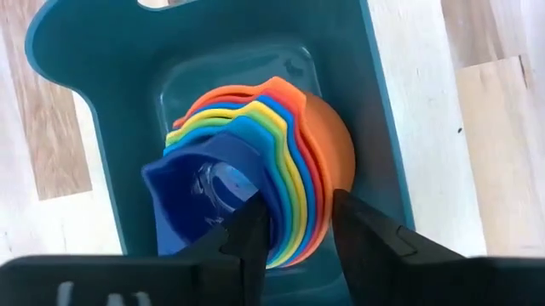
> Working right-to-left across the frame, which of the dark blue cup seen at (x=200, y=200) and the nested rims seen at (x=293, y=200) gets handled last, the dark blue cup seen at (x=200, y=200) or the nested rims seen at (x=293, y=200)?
the dark blue cup
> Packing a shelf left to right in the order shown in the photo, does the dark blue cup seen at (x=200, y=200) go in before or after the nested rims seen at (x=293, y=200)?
before
